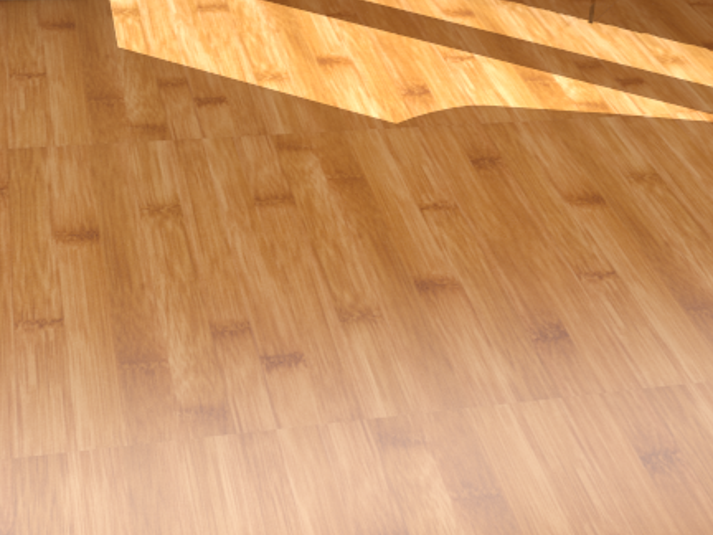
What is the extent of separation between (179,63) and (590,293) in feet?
3.45

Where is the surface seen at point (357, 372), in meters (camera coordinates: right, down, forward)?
(0.00, 0.14, 2.02)

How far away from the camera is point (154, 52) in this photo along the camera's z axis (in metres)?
2.91

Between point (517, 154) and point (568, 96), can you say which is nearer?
point (517, 154)

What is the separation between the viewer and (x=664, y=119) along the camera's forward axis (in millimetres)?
2746

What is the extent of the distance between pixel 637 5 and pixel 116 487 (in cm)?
191

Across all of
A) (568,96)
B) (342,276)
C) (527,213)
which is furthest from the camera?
(568,96)

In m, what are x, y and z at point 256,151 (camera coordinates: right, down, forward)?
(-0.17, -0.20, 2.57)

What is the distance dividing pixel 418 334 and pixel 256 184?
50 cm

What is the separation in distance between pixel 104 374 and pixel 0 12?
4.22 ft

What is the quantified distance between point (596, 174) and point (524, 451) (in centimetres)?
80

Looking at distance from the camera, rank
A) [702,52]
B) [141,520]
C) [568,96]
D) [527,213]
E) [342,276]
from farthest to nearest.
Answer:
1. [702,52]
2. [568,96]
3. [527,213]
4. [342,276]
5. [141,520]

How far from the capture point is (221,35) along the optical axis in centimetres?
300

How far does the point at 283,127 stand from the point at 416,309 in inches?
24.5

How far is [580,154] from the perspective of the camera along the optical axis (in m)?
2.61

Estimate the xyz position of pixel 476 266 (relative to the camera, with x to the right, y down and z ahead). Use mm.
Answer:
(186, -1, 2269)

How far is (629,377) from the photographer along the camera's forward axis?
2030mm

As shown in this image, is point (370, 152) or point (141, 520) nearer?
point (141, 520)

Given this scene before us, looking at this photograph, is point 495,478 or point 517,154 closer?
point 495,478

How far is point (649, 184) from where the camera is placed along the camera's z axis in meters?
2.52

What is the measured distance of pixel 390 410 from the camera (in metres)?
1.95

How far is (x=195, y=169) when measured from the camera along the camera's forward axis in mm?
2507

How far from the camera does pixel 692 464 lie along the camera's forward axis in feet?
6.14
